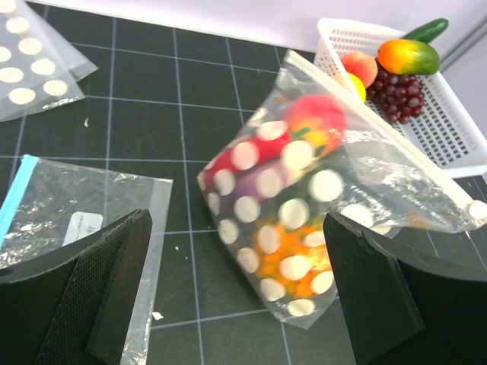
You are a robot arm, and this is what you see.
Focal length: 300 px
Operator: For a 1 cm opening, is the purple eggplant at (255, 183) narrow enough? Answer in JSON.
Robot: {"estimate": false}
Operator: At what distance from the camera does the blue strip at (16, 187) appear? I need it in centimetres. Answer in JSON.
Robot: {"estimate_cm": 34.3}
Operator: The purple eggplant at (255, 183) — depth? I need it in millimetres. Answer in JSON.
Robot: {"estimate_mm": 313}
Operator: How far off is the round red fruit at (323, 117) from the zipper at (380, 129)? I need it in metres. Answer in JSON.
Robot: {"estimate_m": 0.051}
